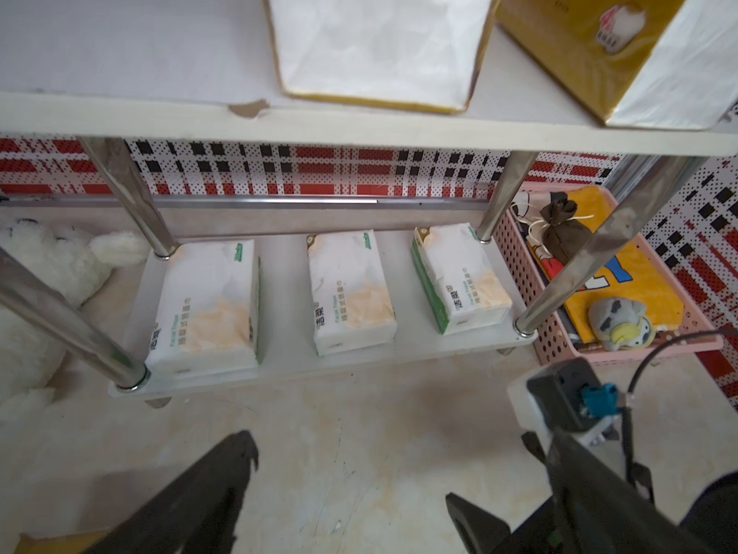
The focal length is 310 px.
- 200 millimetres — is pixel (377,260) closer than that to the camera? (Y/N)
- N
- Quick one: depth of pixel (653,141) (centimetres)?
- 16.8 centimetres
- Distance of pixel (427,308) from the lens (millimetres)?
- 417 millimetres
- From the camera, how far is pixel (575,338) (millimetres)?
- 427 millimetres
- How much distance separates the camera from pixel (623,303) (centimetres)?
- 38.8 centimetres
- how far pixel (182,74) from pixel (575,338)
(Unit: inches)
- 19.8 inches
